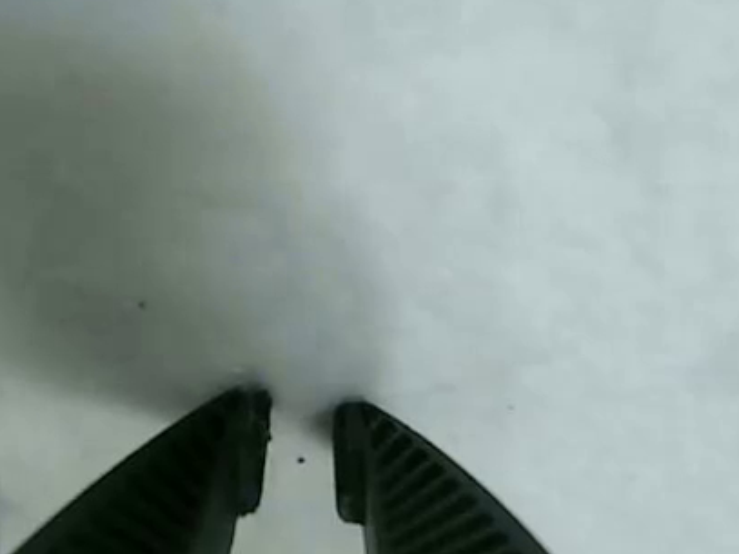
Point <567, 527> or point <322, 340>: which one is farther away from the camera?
Point <567, 527>.
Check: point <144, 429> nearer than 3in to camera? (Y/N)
N.
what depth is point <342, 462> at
4.9in.
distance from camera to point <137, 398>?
5.3in.
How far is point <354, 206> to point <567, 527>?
3.0in.
